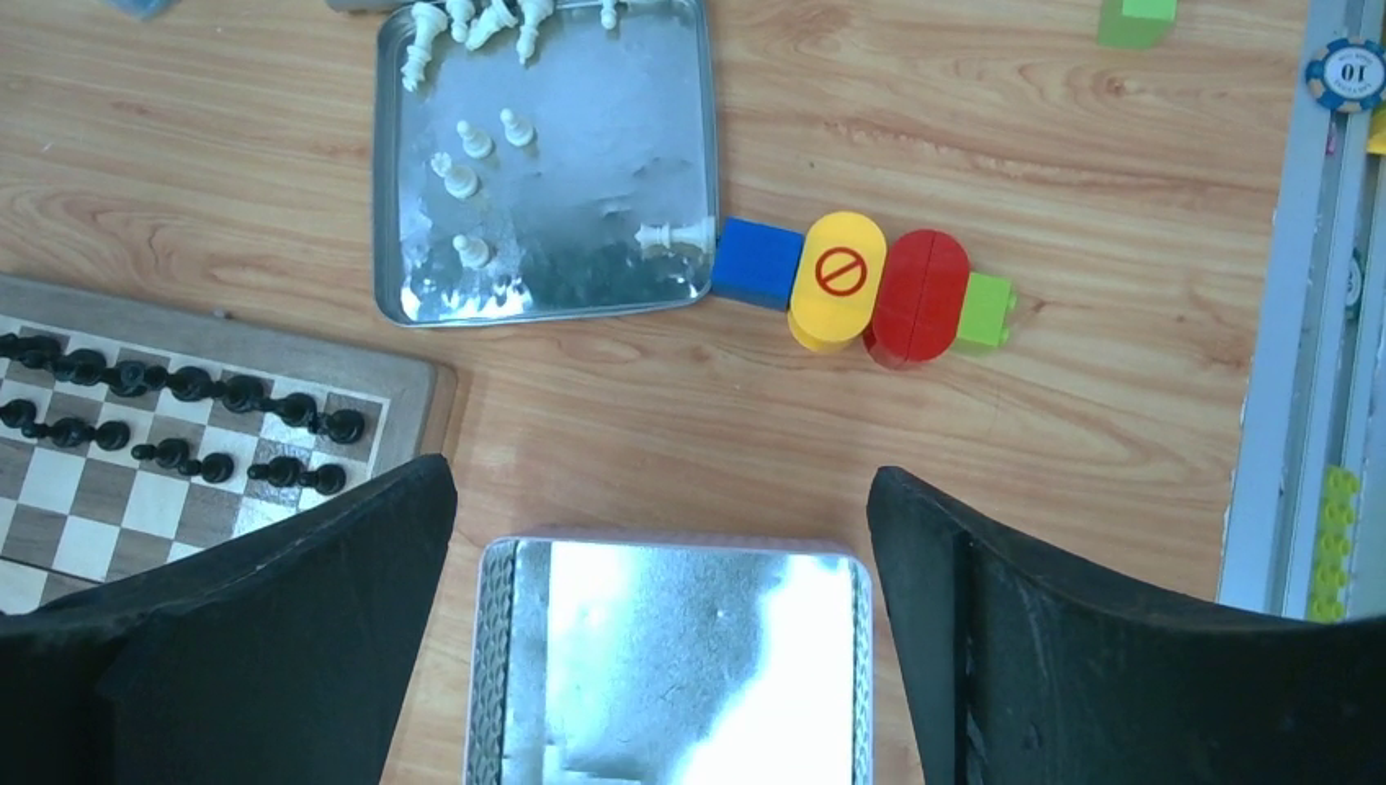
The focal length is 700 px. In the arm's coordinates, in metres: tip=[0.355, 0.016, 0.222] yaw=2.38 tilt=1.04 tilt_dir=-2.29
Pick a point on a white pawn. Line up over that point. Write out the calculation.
White pawn: pixel (460, 179)
Where the gripper would land: (710, 490)
Offset right in the picture ~ -0.131 m
Offset up in the picture ~ 0.167 m
Picture right, in the arm's axes = (cos(yaw), sin(yaw)) = (cos(2.38), sin(2.38)) = (-0.724, 0.690)
Picture up, in the arm's axes = (-sin(yaw), cos(yaw)) = (-0.690, -0.724)
Move = offset right * picture right + offset up * picture up = -0.131 * (-0.724, 0.690) + 0.167 * (-0.690, -0.724) = (-0.020, -0.211) m
New position = tip + move = (0.355, 0.016) + (-0.020, -0.211) = (0.335, -0.195) m
Distance to move = sqrt((-0.020)**2 + (-0.211)**2) = 0.212 m
Lined up before moving (within 0.02 m)? 0.212 >= 0.02, so no
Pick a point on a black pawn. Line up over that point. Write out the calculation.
Black pawn: pixel (344, 424)
Where the gripper would land: (710, 490)
Offset right in the picture ~ -0.177 m
Offset up in the picture ~ 0.033 m
Picture right, in the arm's axes = (cos(yaw), sin(yaw)) = (cos(2.38), sin(2.38)) = (-0.724, 0.690)
Picture up, in the arm's axes = (-sin(yaw), cos(yaw)) = (-0.690, -0.724)
Move = offset right * picture right + offset up * picture up = -0.177 * (-0.724, 0.690) + 0.033 * (-0.690, -0.724) = (0.105, -0.146) m
New position = tip + move = (0.355, 0.016) + (0.105, -0.146) = (0.460, -0.130) m
Distance to move = sqrt(0.105**2 + (-0.146)**2) = 0.180 m
Lined up before moving (within 0.02 m)? 0.180 >= 0.02, so no
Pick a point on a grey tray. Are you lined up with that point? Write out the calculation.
Grey tray: pixel (613, 172)
Where the gripper would land: (710, 490)
Offset right in the picture ~ -0.049 m
Offset up in the picture ~ 0.169 m
Picture right, in the arm's axes = (cos(yaw), sin(yaw)) = (cos(2.38), sin(2.38)) = (-0.724, 0.690)
Picture up, in the arm's axes = (-sin(yaw), cos(yaw)) = (-0.690, -0.724)
Move = offset right * picture right + offset up * picture up = -0.049 * (-0.724, 0.690) + 0.169 * (-0.690, -0.724) = (-0.081, -0.156) m
New position = tip + move = (0.355, 0.016) + (-0.081, -0.156) = (0.274, -0.140) m
Distance to move = sqrt((-0.081)**2 + (-0.156)**2) = 0.176 m
Lined up (within 0.02 m)? 0.176 >= 0.02, so no
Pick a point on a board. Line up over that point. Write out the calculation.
Board: pixel (103, 514)
Where the gripper would land: (710, 490)
Offset right in the picture ~ -0.310 m
Offset up in the picture ~ -0.010 m
Picture right, in the arm's axes = (cos(yaw), sin(yaw)) = (cos(2.38), sin(2.38)) = (-0.724, 0.690)
Picture up, in the arm's axes = (-sin(yaw), cos(yaw)) = (-0.690, -0.724)
Move = offset right * picture right + offset up * picture up = -0.310 * (-0.724, 0.690) + (-0.010) * (-0.690, -0.724) = (0.231, -0.207) m
New position = tip + move = (0.355, 0.016) + (0.231, -0.207) = (0.586, -0.191) m
Distance to move = sqrt(0.231**2 + (-0.207)**2) = 0.310 m
Lined up before moving (within 0.02 m)? 0.310 >= 0.02, so no
